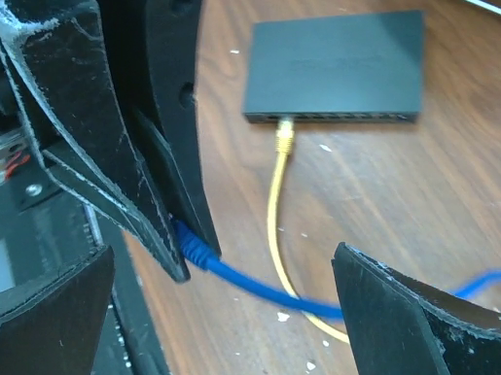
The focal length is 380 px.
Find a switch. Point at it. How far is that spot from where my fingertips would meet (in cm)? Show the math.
Where the fingertips would meet: at (222, 252), depth ≈ 14.9 cm
Switch: at (335, 65), depth ≈ 35.2 cm
Ahead = object depth − fingertip depth = 35.2 − 14.9 = 20.3 cm
Right of the fingertips ≈ 10.3 cm
Down from the fingertips ≈ -14.8 cm
Straight-line distance = √(ahead² + right² + down²) = √(20.3² + 10.3² + (-14.8)²) = 27.2 cm
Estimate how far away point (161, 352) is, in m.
0.374
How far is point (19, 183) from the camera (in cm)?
46.1
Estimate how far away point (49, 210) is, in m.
0.443
